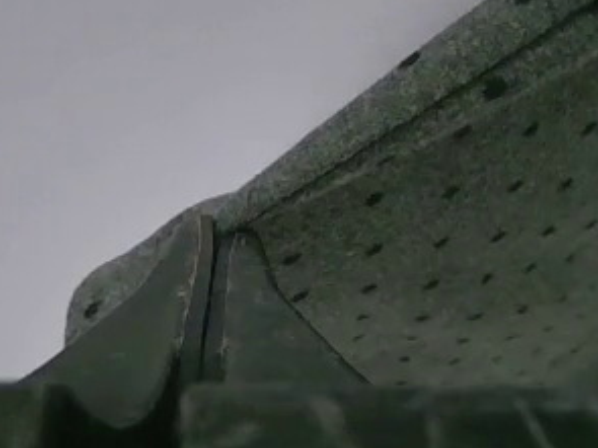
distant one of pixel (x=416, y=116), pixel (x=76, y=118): pixel (x=76, y=118)
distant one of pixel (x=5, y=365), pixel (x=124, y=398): pixel (x=5, y=365)
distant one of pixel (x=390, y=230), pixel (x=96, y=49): pixel (x=96, y=49)
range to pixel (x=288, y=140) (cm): 58.7
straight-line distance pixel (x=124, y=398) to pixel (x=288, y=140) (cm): 52.2
